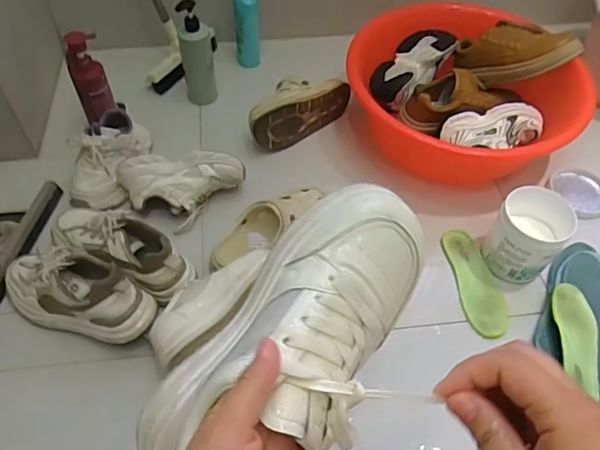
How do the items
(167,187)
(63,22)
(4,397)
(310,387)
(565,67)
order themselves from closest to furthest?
(310,387), (4,397), (167,187), (565,67), (63,22)

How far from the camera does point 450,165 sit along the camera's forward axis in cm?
95.4

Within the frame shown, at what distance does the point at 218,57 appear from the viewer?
127.8 centimetres

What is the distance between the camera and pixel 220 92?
1260mm

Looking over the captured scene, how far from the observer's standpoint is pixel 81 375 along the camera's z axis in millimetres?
783

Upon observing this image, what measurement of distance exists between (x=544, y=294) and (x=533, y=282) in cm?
3.3

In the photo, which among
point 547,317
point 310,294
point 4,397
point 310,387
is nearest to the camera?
point 310,387

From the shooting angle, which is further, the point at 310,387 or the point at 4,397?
the point at 4,397

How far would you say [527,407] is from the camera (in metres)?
0.23

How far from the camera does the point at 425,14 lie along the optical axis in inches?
45.13

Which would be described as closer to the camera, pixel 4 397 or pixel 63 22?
pixel 4 397

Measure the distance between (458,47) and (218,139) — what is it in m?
0.61

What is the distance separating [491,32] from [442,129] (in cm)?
28.6

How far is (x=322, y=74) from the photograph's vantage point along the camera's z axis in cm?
129.3

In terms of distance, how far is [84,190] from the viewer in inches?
37.45

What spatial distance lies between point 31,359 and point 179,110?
674 mm

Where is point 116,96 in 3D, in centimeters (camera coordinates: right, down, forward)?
(-41.7, -29.2, 115.3)

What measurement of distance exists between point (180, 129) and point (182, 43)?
0.734ft

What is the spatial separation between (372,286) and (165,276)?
0.58 meters

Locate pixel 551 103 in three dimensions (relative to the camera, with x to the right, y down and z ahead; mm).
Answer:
(532, -257, 1069)

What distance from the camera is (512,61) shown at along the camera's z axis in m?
1.06

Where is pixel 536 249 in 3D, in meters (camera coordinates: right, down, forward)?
(0.386, 0.041, 0.827)

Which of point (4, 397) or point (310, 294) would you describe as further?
point (4, 397)
